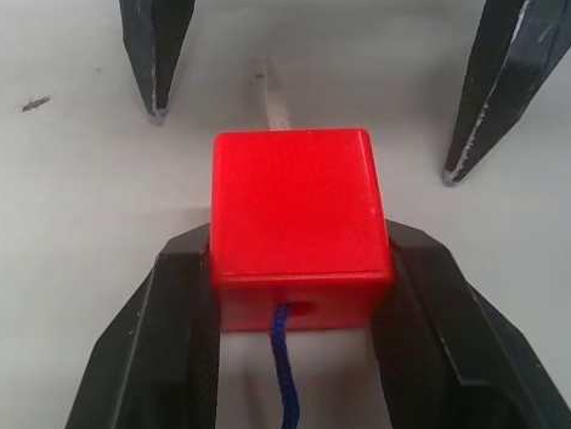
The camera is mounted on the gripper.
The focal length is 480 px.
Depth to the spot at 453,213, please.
11.1 centimeters
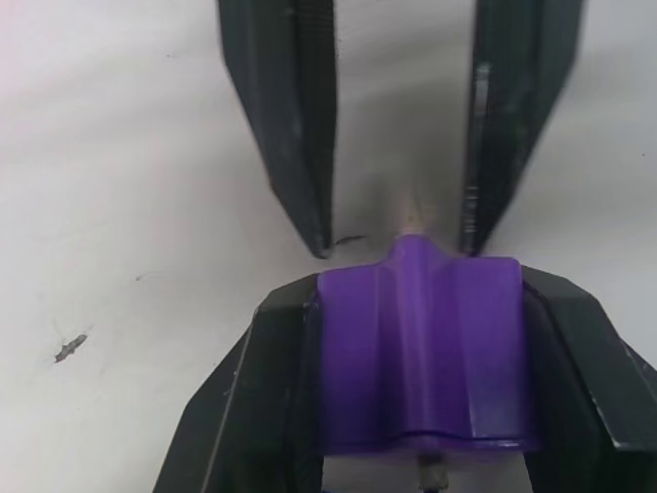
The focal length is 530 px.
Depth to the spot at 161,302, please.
11.3 centimeters
